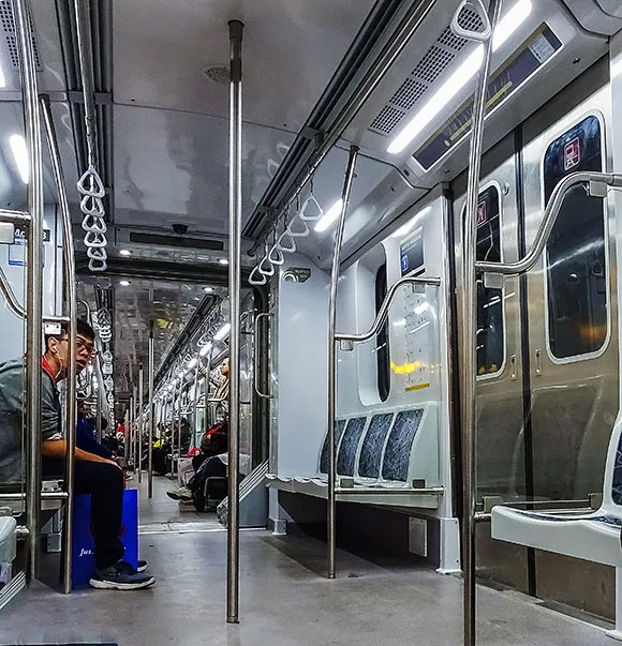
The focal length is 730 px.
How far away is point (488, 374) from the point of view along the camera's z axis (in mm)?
3922

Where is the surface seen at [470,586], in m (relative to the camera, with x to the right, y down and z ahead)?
(0.50, 0.83, 2.29)

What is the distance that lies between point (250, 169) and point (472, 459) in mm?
3128

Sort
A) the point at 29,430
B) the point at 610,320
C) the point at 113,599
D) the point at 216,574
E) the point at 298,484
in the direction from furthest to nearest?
1. the point at 298,484
2. the point at 216,574
3. the point at 113,599
4. the point at 610,320
5. the point at 29,430

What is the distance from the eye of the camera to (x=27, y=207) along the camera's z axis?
207 centimetres

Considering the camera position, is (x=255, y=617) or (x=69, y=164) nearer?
(x=255, y=617)

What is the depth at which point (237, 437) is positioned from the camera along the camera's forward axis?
3020 mm

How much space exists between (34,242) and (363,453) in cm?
364

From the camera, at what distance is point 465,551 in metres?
2.32

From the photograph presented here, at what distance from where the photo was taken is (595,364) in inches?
121

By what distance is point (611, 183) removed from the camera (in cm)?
275

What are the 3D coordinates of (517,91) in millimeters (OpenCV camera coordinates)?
(964, -1081, 3402)

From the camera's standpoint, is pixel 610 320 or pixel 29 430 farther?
pixel 610 320

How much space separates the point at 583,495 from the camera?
301 centimetres

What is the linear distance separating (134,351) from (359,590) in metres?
12.4

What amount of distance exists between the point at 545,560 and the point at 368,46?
8.29 feet

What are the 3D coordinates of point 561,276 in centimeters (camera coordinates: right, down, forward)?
(115, -21, 334)

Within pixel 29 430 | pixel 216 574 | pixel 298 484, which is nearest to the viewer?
pixel 29 430

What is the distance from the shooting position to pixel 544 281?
3.45 meters

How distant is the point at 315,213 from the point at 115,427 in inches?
960

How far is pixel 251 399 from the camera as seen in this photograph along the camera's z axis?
23.5 feet

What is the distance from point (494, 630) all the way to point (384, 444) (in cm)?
209

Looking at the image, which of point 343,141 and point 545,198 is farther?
point 343,141
